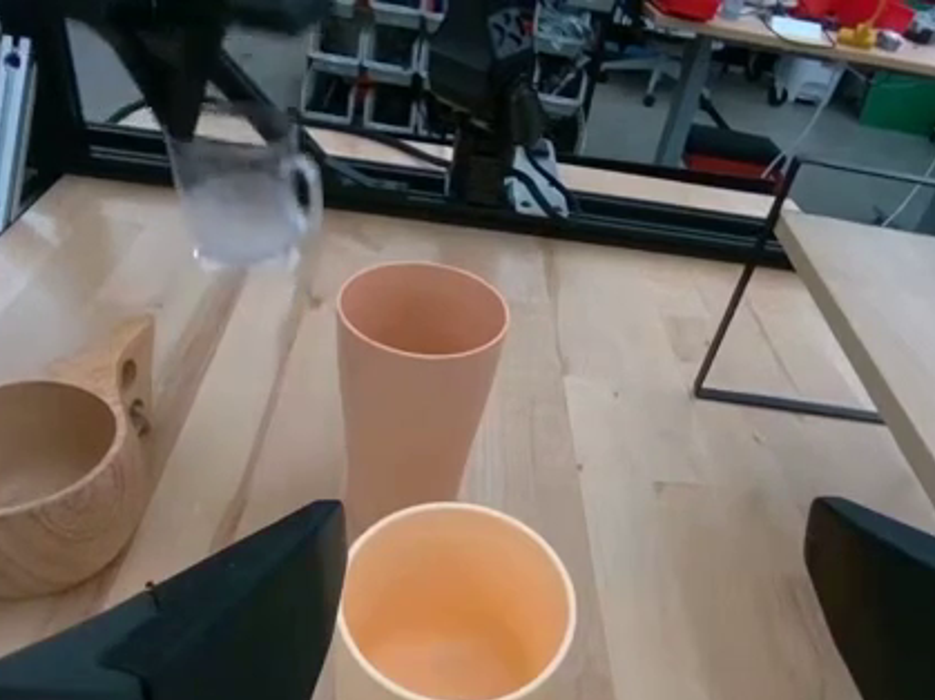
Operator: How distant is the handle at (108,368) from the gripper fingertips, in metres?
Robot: 0.319 m
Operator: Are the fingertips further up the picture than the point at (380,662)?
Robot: Yes
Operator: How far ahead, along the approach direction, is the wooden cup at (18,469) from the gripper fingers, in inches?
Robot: 8.6 in
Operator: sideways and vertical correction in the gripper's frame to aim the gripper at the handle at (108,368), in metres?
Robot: Left 0.206 m / down 0.051 m
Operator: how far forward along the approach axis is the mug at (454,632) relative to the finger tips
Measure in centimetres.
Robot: 16.9 cm
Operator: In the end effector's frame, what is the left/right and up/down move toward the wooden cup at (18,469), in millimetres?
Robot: Left 249 mm / down 96 mm
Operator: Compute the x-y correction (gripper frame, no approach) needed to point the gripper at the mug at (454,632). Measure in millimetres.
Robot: Left 34 mm / down 152 mm
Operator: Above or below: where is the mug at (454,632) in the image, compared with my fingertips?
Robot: Below
